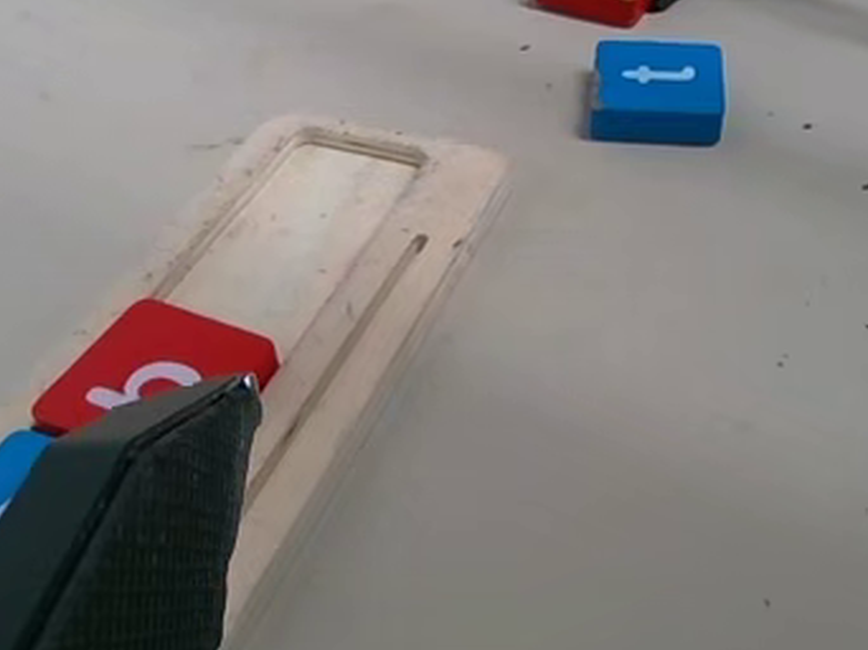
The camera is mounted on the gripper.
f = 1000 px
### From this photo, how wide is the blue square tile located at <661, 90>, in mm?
31 millimeters

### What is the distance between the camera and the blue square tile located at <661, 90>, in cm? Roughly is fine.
24 centimeters

